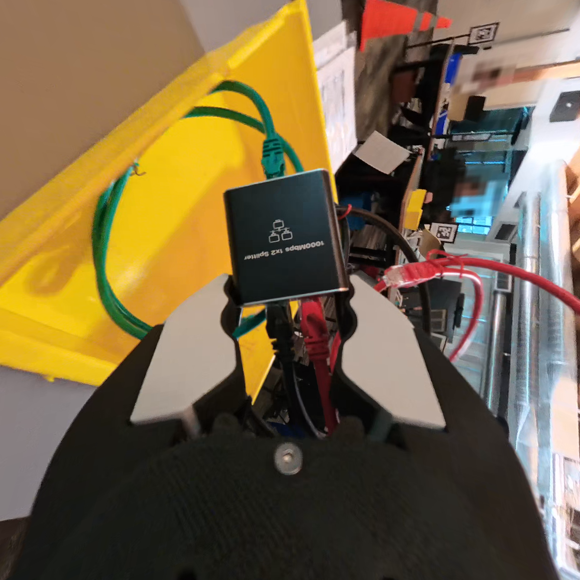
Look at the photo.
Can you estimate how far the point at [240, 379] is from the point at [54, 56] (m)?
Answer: 0.223m
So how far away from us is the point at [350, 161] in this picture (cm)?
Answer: 250.4cm
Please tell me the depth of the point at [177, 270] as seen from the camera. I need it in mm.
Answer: 253mm
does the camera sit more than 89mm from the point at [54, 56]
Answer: Yep
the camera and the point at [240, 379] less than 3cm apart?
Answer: Nope
